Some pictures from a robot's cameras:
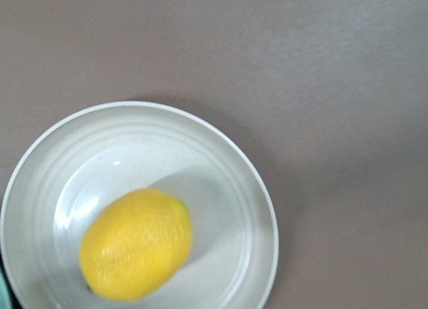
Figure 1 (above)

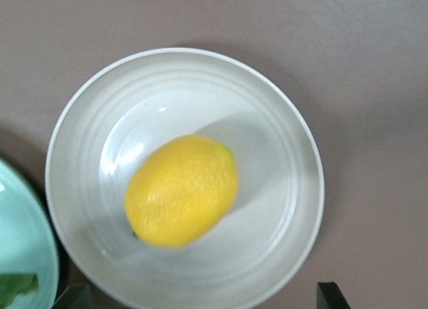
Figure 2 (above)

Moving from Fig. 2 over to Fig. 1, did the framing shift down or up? up
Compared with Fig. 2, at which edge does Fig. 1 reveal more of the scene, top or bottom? top
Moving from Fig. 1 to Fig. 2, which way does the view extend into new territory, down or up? down
